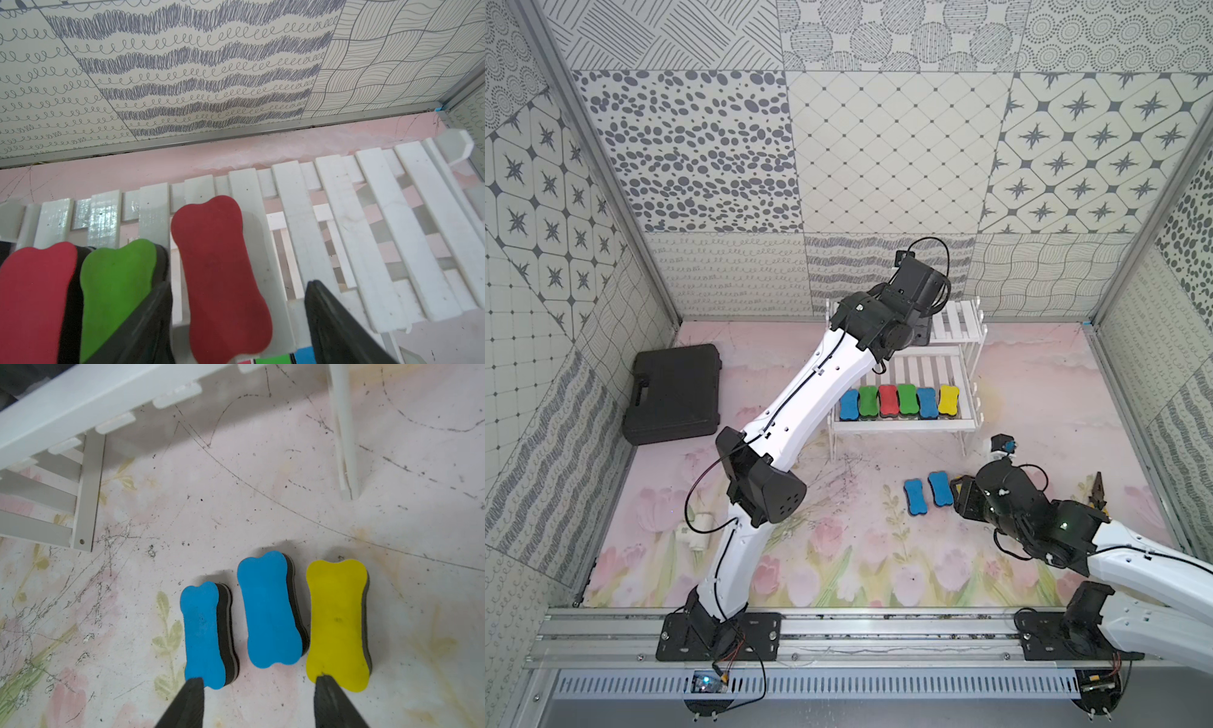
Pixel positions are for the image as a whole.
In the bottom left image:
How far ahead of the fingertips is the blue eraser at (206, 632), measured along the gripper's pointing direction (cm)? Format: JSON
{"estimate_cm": 8.2}
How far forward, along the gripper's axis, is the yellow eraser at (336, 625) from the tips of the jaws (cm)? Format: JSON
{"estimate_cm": 5.7}
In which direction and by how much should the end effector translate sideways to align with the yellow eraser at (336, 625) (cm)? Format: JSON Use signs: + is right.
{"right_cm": 4.7}
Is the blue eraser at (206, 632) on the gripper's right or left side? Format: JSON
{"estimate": "left"}
